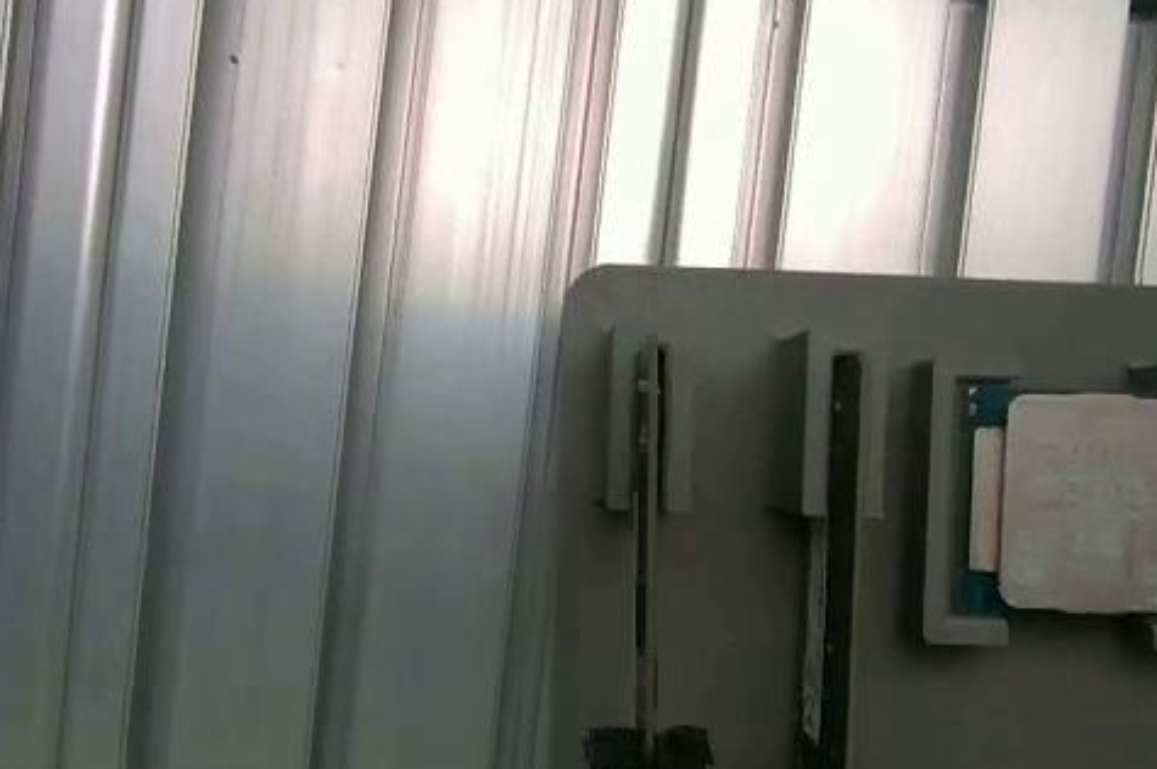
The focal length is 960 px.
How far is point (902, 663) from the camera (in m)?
0.20
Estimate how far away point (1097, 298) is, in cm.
20.3
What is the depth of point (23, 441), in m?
0.20
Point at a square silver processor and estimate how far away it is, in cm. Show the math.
Position in the image: (1102, 536)
Opposite edges: (1093, 395), (1093, 612)
Size in the image = 612 - 395 = 217 px
Physical size ~ 4.3 cm
Distance = focal length * physical size / size in the image = 960 * 4.3 / 217 = 19.0 cm
